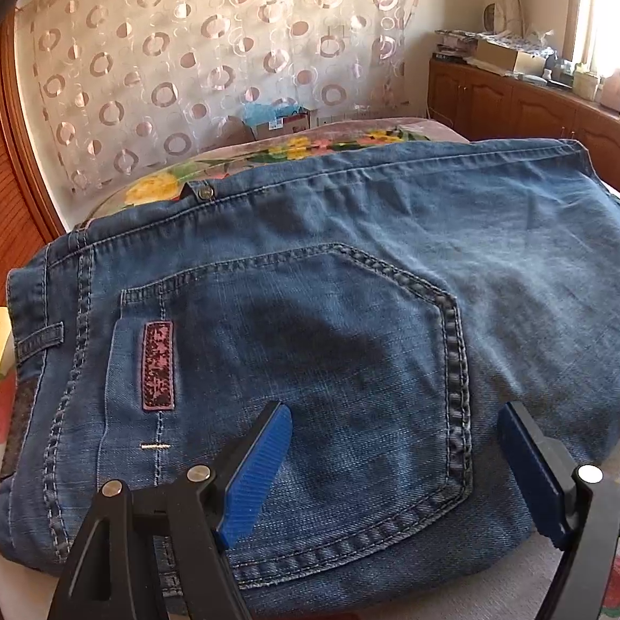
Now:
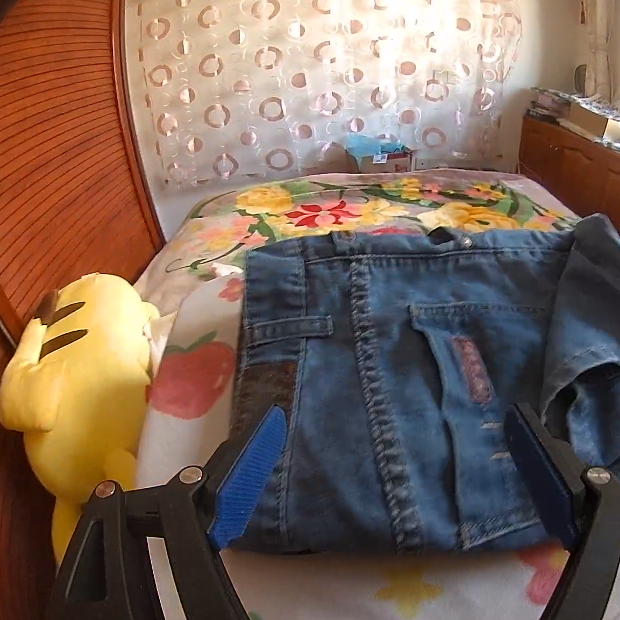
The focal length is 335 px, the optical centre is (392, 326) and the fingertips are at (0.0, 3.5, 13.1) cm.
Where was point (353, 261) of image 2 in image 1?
[81, 254]
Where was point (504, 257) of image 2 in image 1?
[262, 198]
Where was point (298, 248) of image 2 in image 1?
[46, 255]
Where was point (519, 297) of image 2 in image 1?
[273, 243]
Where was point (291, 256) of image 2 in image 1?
[39, 265]
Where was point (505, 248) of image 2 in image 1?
[267, 185]
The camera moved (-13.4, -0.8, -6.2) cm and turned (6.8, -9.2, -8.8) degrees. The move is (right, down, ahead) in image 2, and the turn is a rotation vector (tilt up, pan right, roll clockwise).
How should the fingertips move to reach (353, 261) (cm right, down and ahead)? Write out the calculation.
Match in image 1: (81, 254)
Lens distortion: too large to triangulate
Depth by eye ≈ 23.3 cm
Right of the camera = (x − centre x) × depth / focal length = (353 − 392) × 23.3 / 335 = -2.7 cm
Down from the camera = (y − centre y) × depth / focal length = (261 − 326) × 23.3 / 335 = -4.5 cm
From the fingertips = (right, down, depth) − fingertips = (-2.7, -4.5, 23.3) − (0.0, 3.5, 13.1) = (-2.7, -8.0, 10.2) cm
Between the fingers? no
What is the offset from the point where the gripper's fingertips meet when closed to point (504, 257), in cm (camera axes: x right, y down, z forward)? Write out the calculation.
Match in image 1: (262, 198)
Lens distortion: too large to triangulate
Depth by eye ≈ 26.8 cm
Right of the camera ≈ 9.5 cm
Down from the camera ≈ -5.8 cm
From the fingertips = (right, down, depth) − fingertips = (9.5, -5.8, 26.8) − (0.0, 3.5, 13.1) = (9.5, -9.3, 13.7) cm
Between the fingers? no
